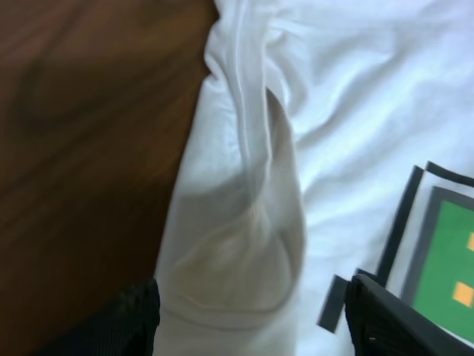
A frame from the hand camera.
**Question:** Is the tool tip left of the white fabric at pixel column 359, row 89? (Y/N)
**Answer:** Y

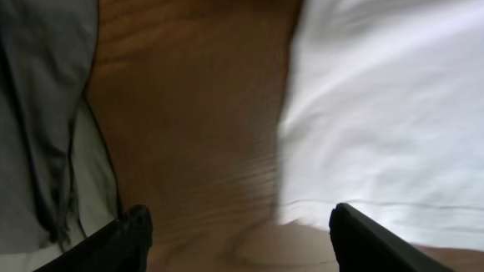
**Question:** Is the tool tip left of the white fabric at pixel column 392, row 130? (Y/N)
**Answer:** Y

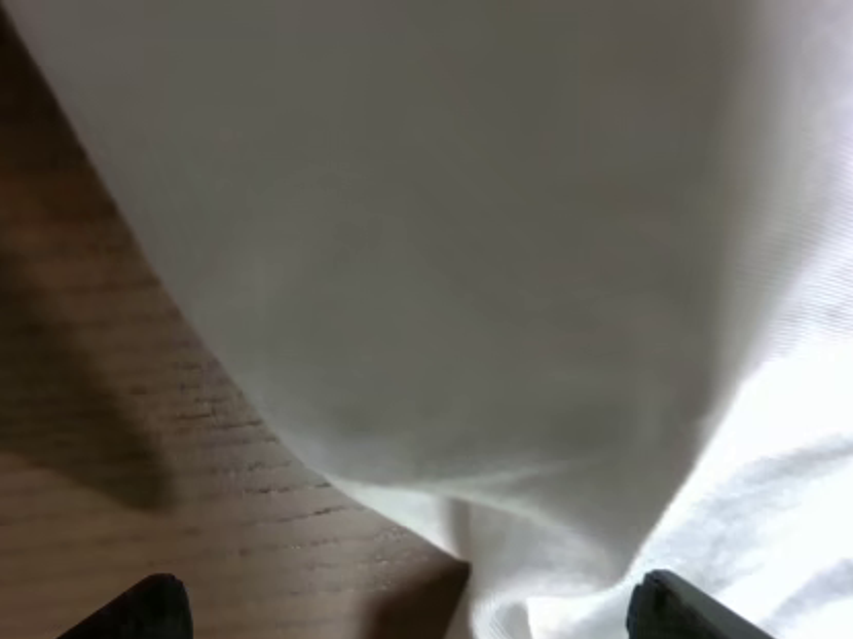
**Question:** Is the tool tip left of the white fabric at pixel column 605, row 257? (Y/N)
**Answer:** Y

